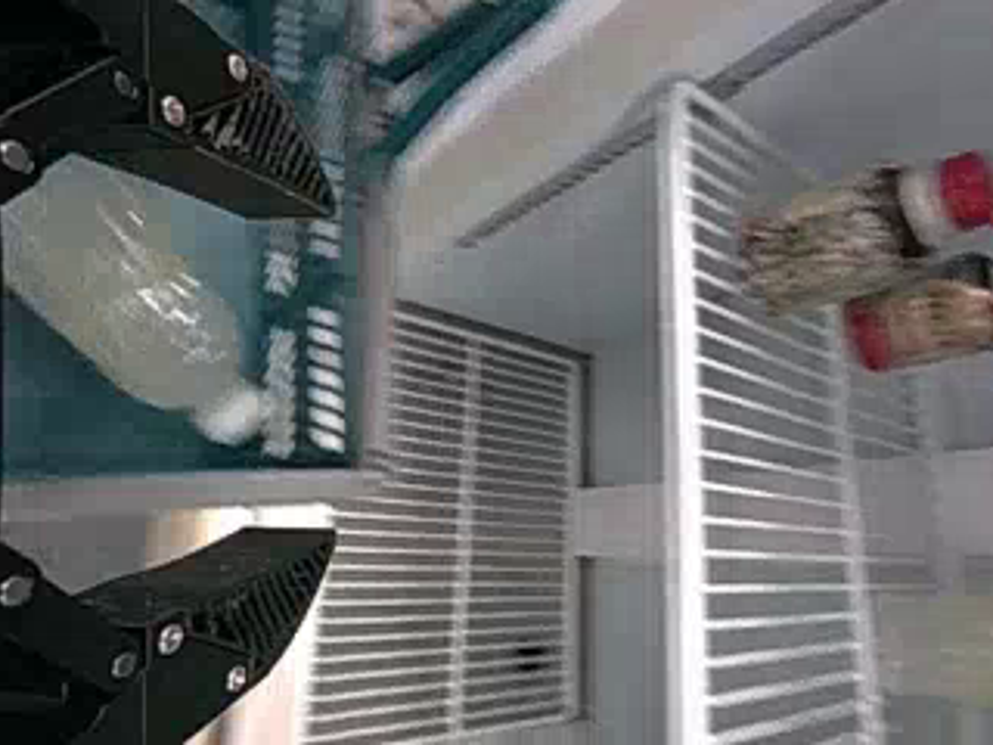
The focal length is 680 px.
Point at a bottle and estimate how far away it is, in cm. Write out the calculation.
Position in the image: (858, 231)
Endpoints: (851, 180), (887, 283)
Apparent span = √((887 − 851)² + (283 − 180)²) = 109 px
Real span ≈ 5.7 cm
Depth = focal length × real span / apparent span = 680 × 5.7 / 109 = 35.6 cm
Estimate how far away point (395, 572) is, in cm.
73.6
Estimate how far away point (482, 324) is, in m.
0.866
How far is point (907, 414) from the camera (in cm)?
59.2
